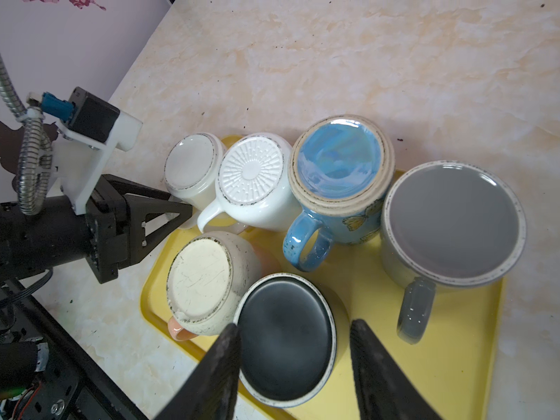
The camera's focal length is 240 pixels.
From the camera's spot, on which side of the upside-down black mug located at <284, 345> should I tell someone to look for the grey mug located at <451, 221>, right or left? right
To bring the grey mug located at <451, 221> to the middle of the view, should the viewport pan left or right? right
